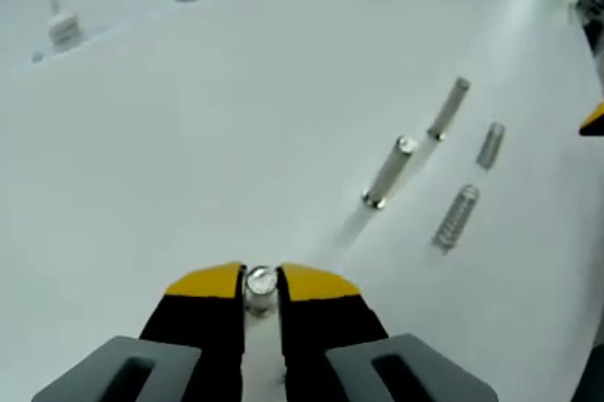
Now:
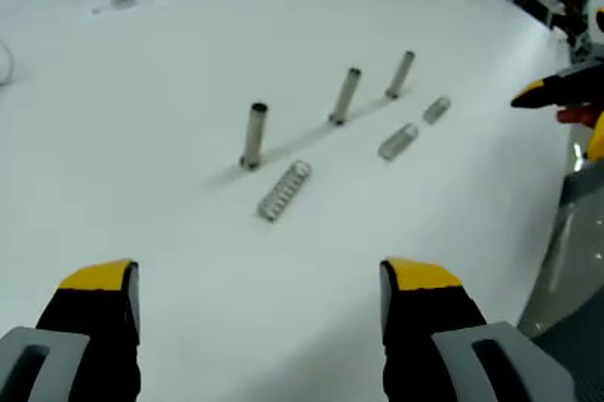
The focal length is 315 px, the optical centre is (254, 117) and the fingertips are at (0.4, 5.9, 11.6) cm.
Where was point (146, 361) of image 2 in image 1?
out of view
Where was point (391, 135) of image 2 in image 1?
[451, 205]
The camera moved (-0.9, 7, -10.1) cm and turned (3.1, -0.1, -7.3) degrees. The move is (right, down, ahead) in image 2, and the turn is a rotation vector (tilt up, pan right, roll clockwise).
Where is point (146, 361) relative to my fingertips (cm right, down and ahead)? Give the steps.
Same point in image 1: out of view, so can't triangulate
Estimated depth ≈ 12.6 cm
Right of the camera ≈ -5.9 cm
Down from the camera ≈ 13.3 cm
From the fingertips = (right, down, depth) − fingertips = (-5.9, 13.3, 12.6) − (0.4, 5.9, 11.6) = (-6.3, 7.4, 1.0) cm
Would the fingertips close on that exact spot? no
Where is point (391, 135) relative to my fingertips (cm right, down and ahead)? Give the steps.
Same point in image 1: (451, 205)
Lens distortion: too large to triangulate
Estimated depth ≈ 28.4 cm
Right of the camera ≈ 13.2 cm
Down from the camera ≈ 1.8 cm
From the fingertips = (right, down, depth) − fingertips = (13.2, 1.8, 28.4) − (0.4, 5.9, 11.6) = (12.8, -4.1, 16.8) cm
Would the fingertips close on that exact spot? no
